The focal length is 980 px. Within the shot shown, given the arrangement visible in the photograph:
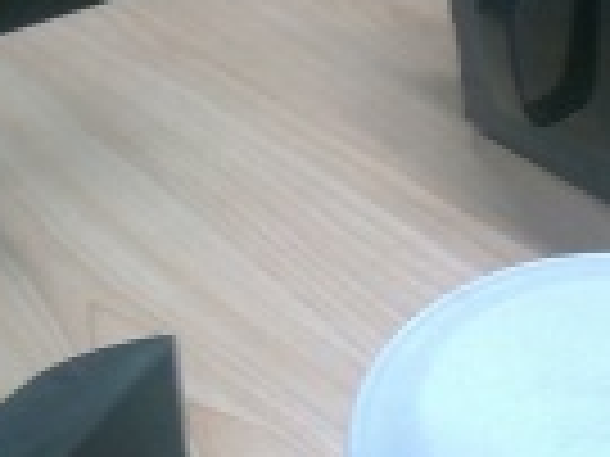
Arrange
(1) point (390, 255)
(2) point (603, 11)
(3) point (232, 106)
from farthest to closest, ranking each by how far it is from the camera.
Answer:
(3) point (232, 106) → (1) point (390, 255) → (2) point (603, 11)

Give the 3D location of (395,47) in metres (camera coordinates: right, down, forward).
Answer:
(0.052, -0.099, 0.555)

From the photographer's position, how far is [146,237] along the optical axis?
1.438 feet

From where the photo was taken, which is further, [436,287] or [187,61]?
[187,61]

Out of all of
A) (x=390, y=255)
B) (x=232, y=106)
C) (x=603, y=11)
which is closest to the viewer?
(x=603, y=11)

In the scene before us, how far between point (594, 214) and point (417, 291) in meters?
0.081

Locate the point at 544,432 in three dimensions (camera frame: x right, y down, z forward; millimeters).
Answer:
(25, 22, 101)

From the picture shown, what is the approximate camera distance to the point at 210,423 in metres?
0.332

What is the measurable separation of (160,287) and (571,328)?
0.305 metres

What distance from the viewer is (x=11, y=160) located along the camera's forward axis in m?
0.518

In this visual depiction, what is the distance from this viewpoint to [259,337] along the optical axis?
36.5cm

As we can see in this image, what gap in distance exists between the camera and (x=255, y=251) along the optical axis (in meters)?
0.414

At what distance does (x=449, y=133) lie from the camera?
465 mm

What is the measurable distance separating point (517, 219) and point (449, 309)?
28.3cm

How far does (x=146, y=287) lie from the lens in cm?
40.8

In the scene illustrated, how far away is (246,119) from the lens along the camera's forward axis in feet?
1.681

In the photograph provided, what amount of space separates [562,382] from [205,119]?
42.5 centimetres

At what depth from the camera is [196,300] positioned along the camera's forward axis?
0.393 m

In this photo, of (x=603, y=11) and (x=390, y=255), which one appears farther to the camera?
(x=390, y=255)

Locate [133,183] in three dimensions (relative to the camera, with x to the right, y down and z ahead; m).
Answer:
(-0.074, -0.019, 0.479)

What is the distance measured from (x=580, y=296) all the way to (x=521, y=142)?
0.316 metres

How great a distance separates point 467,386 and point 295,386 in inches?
9.14
